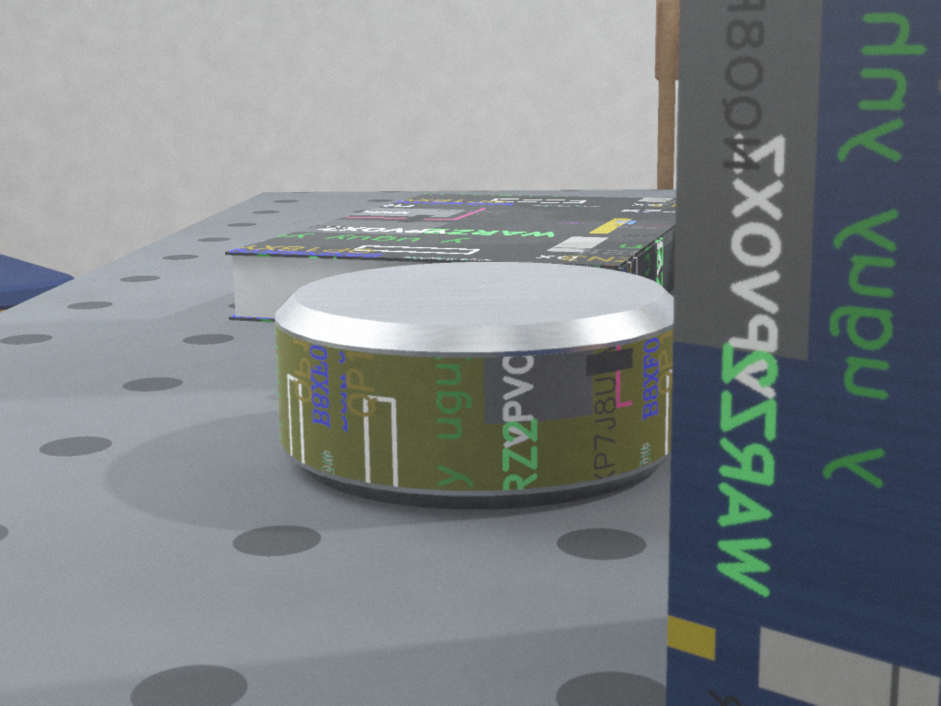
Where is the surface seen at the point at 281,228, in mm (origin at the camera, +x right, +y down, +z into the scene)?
(-95, -63, 667)

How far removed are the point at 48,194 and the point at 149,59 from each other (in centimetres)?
52.9

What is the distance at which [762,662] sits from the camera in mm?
145

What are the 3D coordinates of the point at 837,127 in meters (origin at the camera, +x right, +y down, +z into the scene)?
(0.036, -0.022, 0.128)

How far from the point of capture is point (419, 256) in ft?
1.350

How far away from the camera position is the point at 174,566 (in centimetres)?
22.2

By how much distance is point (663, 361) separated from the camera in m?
0.257

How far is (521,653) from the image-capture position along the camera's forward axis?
0.617 feet

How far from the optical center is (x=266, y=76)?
12.822 feet

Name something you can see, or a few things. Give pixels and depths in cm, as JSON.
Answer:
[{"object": "can", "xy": [476, 382], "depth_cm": 23.9}]

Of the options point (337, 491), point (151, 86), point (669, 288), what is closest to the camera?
point (337, 491)

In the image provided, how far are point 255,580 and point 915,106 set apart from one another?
0.440ft

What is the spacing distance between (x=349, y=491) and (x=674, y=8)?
2035mm

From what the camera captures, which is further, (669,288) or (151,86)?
(151,86)

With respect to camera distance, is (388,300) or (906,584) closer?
(906,584)

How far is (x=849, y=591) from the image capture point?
13.6cm

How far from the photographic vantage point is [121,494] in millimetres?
260

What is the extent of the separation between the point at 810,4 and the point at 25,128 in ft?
13.736
